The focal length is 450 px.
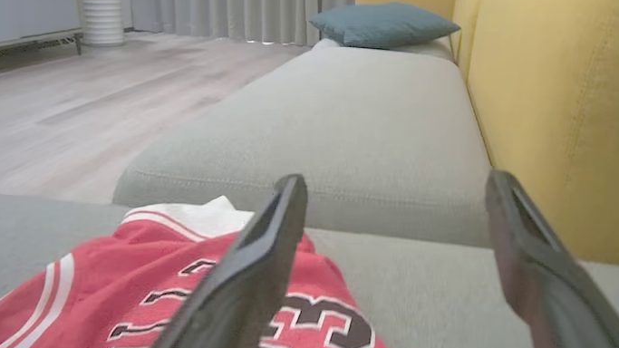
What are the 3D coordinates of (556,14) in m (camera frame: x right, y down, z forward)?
(0.309, -0.201, 0.509)

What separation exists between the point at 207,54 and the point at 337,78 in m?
2.37

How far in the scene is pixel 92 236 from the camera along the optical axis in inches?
17.34

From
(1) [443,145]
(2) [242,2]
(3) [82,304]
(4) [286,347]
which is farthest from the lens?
(2) [242,2]

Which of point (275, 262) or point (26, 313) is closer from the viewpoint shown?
point (275, 262)

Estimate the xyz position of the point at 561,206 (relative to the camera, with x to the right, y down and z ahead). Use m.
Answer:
(0.295, 0.039, 0.487)

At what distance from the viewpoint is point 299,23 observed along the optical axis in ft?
12.21

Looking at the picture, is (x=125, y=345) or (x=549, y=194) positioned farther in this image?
(x=549, y=194)

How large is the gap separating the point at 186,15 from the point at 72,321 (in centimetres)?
404.1

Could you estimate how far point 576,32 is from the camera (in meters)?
0.44

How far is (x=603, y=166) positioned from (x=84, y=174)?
1402 millimetres

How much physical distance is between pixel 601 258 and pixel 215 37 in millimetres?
3874

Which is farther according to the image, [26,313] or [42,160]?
[42,160]

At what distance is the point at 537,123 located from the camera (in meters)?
0.52

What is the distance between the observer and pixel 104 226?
466 mm

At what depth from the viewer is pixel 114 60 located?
9.869ft

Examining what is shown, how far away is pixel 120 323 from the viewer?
0.30 m

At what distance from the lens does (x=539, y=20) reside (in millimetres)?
585

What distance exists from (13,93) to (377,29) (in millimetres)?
1700

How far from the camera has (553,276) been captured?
7.2 cm

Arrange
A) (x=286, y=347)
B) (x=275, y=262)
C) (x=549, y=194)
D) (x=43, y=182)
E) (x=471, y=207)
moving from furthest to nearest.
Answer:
(x=43, y=182), (x=471, y=207), (x=549, y=194), (x=286, y=347), (x=275, y=262)

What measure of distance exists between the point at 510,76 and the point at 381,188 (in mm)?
332

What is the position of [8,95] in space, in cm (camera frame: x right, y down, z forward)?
(-132.4, -35.4, 220.5)
